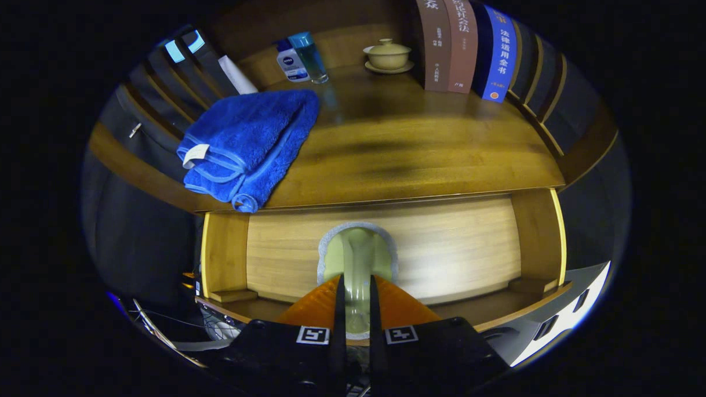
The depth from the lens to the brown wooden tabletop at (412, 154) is 184 mm.
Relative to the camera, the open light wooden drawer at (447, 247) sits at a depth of 236 mm.
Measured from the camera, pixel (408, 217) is 261 mm away.
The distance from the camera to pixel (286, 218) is 296 mm.
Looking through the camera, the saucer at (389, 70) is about 242 mm away.
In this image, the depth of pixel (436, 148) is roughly 181 mm.
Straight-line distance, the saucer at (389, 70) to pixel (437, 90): 93 mm.
